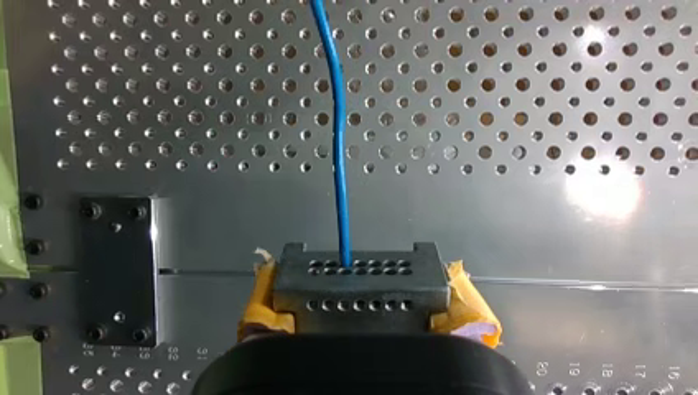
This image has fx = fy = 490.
the black plate @ column 116, row 272 grasp width ... 52 millimetres
the black plate @ column 116, row 272 depth value ... 325 millimetres
range the silver worktop @ column 535, row 99 to the black plate @ column 116, row 272 ... 286 millimetres
est. length of the black plate @ column 116, row 272 ... 98 millimetres
camera depth of the silver worktop @ column 535, row 99 ... 297 millimetres
